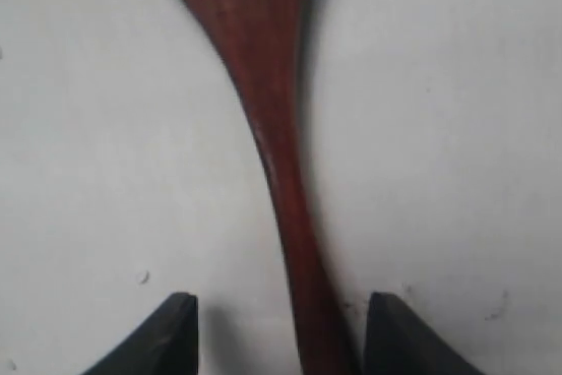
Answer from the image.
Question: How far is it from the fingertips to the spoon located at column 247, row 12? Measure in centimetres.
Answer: 7.1 centimetres

